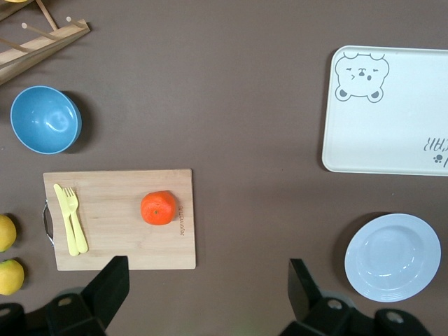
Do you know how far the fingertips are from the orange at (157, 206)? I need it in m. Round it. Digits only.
0.41
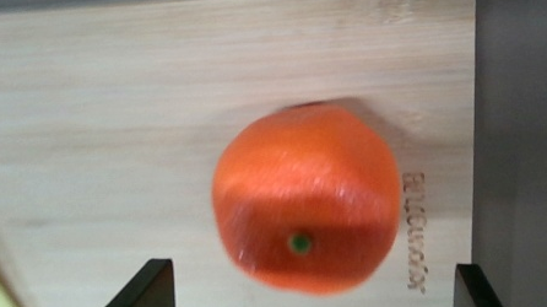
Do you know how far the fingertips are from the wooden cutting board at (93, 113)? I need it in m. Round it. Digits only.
0.13
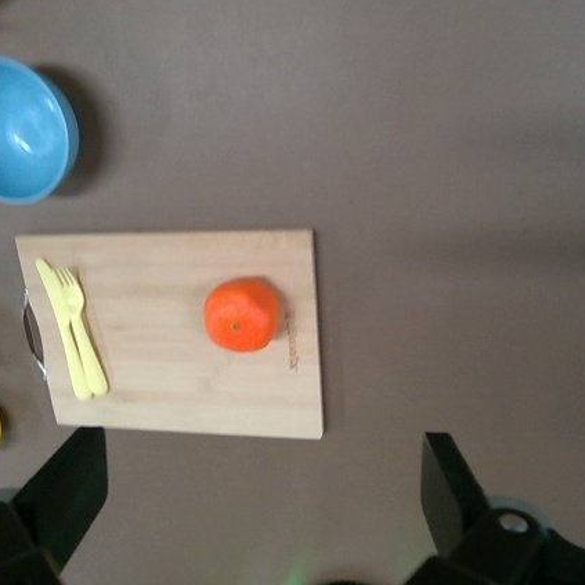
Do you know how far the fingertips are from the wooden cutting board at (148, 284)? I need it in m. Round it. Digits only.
0.44
